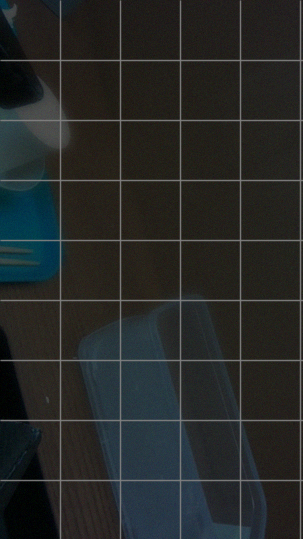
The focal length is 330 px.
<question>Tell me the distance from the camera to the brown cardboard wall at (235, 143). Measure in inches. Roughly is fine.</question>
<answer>23 inches.</answer>
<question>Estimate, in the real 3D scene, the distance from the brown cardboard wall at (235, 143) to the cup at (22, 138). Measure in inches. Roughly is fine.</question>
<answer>16 inches.</answer>
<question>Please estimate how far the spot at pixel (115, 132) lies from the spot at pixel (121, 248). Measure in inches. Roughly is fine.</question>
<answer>11 inches.</answer>
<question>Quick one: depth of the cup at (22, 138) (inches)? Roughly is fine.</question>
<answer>11 inches.</answer>
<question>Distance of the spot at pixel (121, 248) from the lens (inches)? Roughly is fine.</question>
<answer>22 inches.</answer>
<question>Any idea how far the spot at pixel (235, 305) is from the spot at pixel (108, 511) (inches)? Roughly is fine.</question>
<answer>14 inches.</answer>
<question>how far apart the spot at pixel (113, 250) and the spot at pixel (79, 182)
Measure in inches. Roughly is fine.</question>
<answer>5 inches.</answer>
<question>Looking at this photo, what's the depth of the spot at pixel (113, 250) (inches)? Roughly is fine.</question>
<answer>21 inches.</answer>
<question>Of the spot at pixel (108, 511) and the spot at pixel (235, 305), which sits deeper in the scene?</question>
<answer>The spot at pixel (235, 305).</answer>
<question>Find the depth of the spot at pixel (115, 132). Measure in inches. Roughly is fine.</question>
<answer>27 inches.</answer>
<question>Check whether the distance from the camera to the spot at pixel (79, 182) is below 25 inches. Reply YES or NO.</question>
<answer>YES.</answer>
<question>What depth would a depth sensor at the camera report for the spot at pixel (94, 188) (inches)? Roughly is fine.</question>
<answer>21 inches.</answer>
